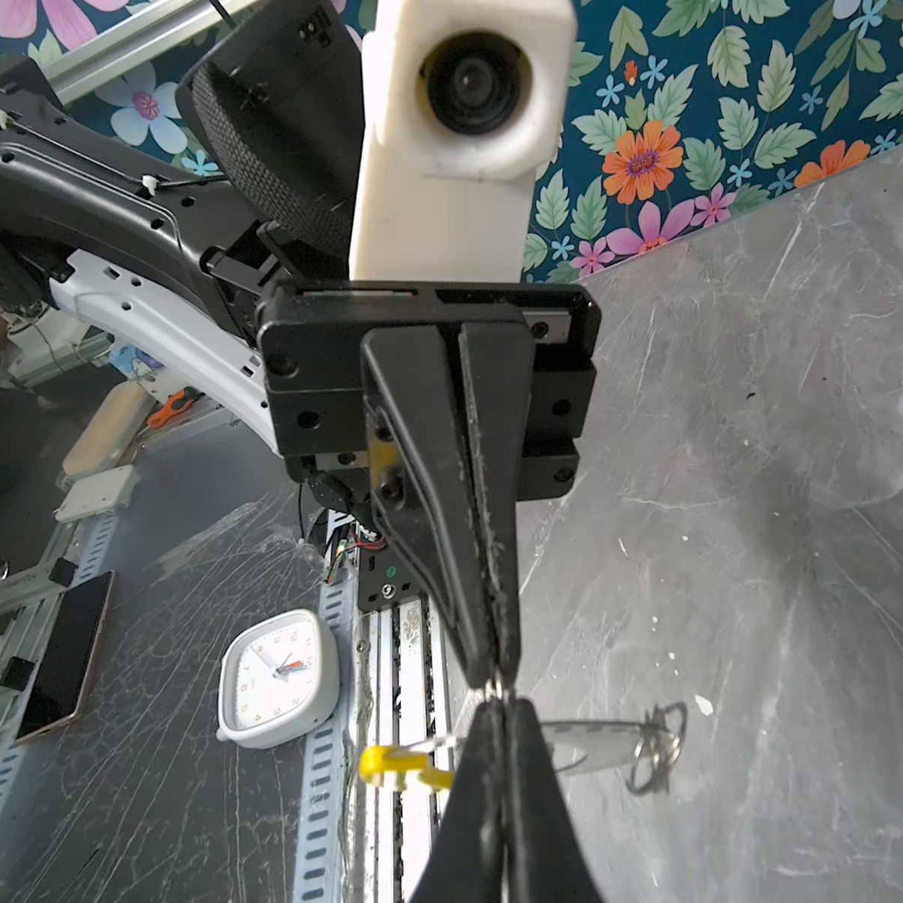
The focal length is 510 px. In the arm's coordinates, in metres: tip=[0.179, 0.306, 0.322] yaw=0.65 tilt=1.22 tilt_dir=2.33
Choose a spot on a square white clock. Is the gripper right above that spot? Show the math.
Square white clock: at (277, 678)
Spot straight below the gripper: (654, 864)
Gap right in the picture ~ -0.284 m
Gap up in the picture ~ 0.123 m
Picture right, in the arm's axes = (cos(yaw), sin(yaw)) = (cos(0.65), sin(0.65)) = (0.796, 0.605)
Picture up, in the arm's axes = (-sin(yaw), cos(yaw)) = (-0.605, 0.796)
Move = gap right * picture right + gap up * picture up = -0.284 * (0.796, 0.605) + 0.123 * (-0.605, 0.796) = (-0.300, -0.074) m
Target = tip + move = (0.179, 0.306) + (-0.300, -0.074) = (-0.121, 0.232) m
Length of the move = sqrt((-0.300)**2 + (-0.074)**2) = 0.309 m
Lined up (within 0.02 m)? 0.309 >= 0.02, so no
